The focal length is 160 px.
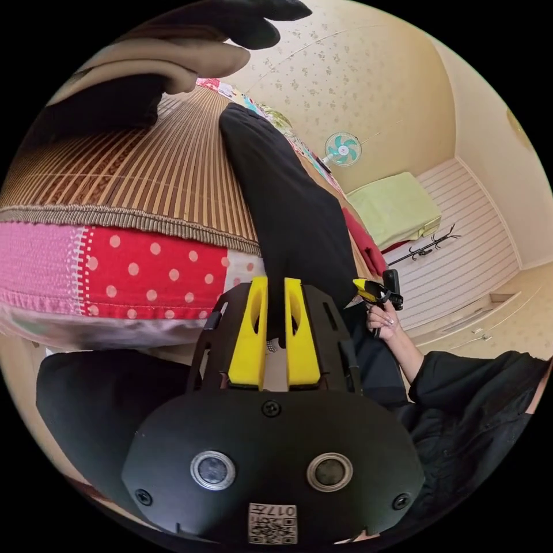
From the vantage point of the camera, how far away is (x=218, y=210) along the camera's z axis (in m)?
0.139

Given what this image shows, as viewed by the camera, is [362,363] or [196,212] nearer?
[196,212]

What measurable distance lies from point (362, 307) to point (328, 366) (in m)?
0.547

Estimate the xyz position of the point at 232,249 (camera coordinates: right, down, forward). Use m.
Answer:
(-0.042, -0.029, 0.138)

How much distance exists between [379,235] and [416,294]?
101.6cm

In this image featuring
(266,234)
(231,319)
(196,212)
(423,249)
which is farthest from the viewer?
(423,249)

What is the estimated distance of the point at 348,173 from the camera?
1705mm

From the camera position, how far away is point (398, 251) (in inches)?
78.66

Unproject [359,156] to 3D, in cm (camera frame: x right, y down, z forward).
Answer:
(78.4, -123.7, 120.4)

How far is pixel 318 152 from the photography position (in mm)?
1412

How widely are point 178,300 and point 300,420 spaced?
4.42 inches

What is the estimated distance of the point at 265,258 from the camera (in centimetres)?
16.2

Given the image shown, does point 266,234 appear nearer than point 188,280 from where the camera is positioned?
No

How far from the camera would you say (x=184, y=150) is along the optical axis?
5.45 inches

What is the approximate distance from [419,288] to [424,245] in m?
0.622

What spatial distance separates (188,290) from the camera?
11.4 cm

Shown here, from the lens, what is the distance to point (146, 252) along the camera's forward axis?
87 mm

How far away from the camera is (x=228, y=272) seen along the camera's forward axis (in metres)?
0.139

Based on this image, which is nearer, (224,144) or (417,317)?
(224,144)

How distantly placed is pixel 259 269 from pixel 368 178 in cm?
251.4

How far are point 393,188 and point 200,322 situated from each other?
265.2cm

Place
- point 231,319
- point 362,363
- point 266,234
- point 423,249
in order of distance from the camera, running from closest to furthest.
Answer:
point 231,319 < point 266,234 < point 362,363 < point 423,249

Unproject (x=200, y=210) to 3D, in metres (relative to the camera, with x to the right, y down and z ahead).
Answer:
(-0.069, -0.062, 0.124)
